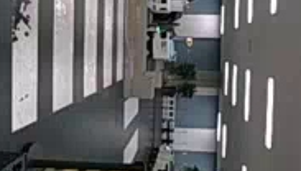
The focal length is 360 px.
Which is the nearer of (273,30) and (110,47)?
(110,47)

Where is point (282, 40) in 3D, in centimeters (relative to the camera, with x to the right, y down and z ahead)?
(210.3, -72.8, 564.4)

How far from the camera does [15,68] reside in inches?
96.79

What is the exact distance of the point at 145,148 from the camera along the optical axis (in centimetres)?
1043.7

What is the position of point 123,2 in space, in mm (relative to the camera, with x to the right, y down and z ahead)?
(-465, -1481, 6264)

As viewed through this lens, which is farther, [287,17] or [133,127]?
[133,127]

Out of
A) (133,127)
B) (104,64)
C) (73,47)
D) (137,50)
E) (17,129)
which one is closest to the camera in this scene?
(17,129)

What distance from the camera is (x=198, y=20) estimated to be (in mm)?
12981

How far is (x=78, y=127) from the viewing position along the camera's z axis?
3944 millimetres

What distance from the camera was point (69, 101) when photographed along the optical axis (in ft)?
11.944

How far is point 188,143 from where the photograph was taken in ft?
45.103

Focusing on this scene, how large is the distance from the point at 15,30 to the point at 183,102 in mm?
11412

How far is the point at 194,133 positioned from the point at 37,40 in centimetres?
1139.6

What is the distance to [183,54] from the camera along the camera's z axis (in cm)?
1332.3

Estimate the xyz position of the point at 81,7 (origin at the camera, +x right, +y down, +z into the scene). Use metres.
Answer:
(-0.751, -0.856, 3.851)

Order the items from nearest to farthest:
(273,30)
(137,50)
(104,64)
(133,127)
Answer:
(104,64) < (273,30) < (137,50) < (133,127)

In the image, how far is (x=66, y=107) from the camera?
3.540 metres

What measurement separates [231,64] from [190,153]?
409.6 centimetres

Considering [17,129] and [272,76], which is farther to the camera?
[272,76]

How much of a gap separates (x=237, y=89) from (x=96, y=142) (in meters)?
6.084

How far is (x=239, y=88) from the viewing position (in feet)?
31.852

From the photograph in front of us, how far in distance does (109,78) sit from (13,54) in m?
3.005

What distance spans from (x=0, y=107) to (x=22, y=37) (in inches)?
21.21
